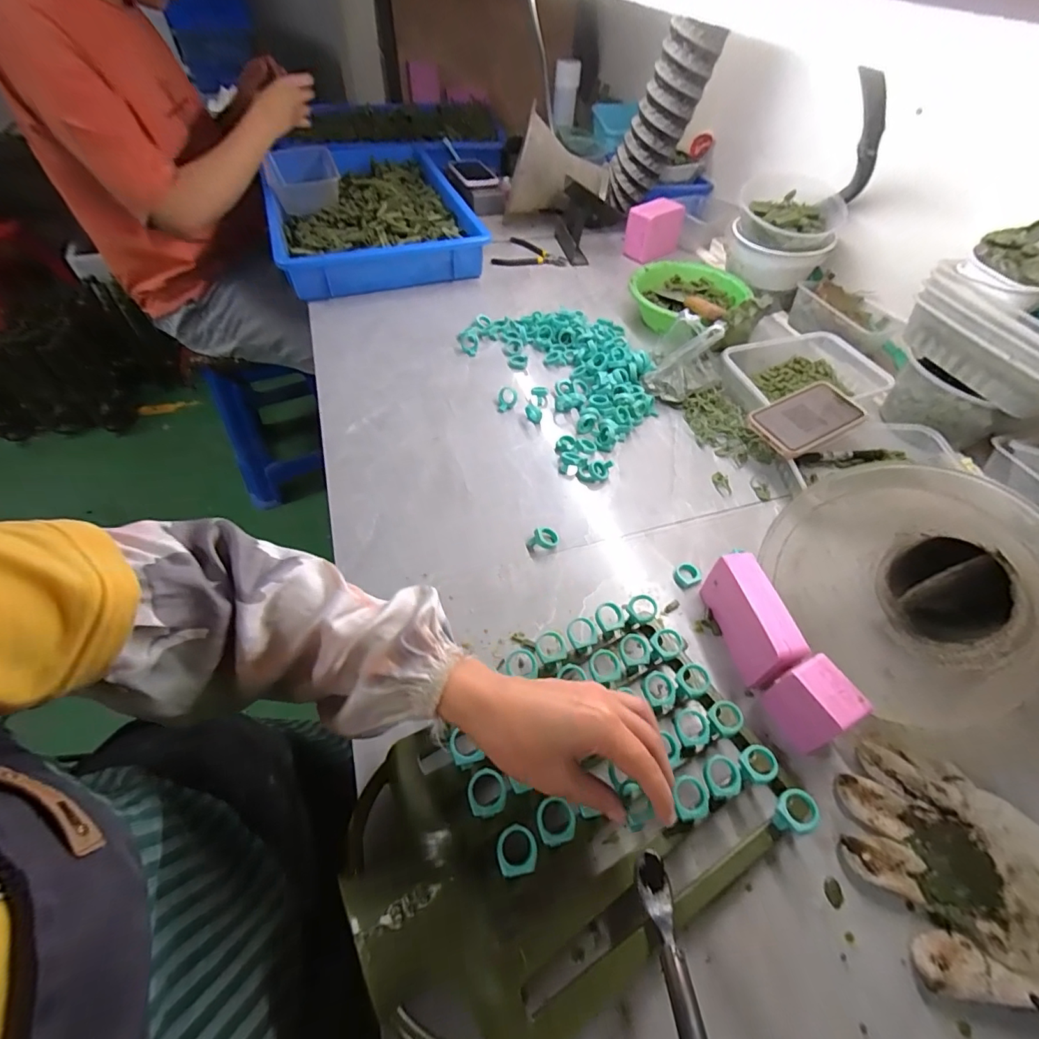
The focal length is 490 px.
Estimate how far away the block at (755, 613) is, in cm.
45.9
